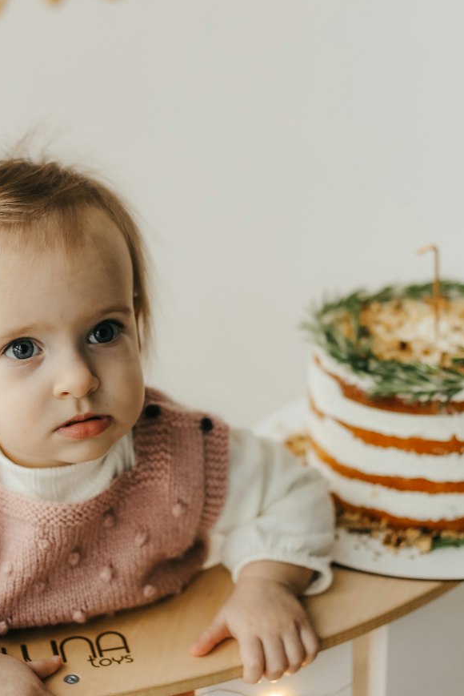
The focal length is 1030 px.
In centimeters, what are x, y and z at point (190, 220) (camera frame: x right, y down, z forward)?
(-7, -21, 170)

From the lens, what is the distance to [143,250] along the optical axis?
0.88m

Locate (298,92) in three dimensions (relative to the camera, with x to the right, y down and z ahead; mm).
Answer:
(110, -425, 1700)

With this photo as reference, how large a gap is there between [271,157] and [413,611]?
3.15ft

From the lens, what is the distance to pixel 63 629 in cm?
90

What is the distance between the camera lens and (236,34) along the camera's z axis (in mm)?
1617

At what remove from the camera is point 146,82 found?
1578mm

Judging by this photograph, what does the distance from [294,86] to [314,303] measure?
2.23 ft

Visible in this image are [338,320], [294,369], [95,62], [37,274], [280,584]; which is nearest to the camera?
[37,274]

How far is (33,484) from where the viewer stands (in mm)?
847

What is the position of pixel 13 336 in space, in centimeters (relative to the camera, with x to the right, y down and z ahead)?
(-17, -1, 78)

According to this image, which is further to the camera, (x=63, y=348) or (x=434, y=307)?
(x=434, y=307)

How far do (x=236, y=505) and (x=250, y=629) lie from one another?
0.43 ft

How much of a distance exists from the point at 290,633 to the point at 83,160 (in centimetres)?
80

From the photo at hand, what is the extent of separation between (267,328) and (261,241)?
0.55ft

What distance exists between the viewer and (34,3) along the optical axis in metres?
1.47

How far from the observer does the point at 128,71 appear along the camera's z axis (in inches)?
61.5

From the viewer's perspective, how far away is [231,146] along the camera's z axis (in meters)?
1.68

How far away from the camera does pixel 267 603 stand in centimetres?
87

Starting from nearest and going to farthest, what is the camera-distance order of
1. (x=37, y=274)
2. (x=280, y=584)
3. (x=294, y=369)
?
(x=37, y=274)
(x=280, y=584)
(x=294, y=369)

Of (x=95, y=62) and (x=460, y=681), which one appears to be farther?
(x=95, y=62)

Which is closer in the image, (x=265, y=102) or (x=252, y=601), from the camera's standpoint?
(x=252, y=601)

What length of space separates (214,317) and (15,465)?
0.97m
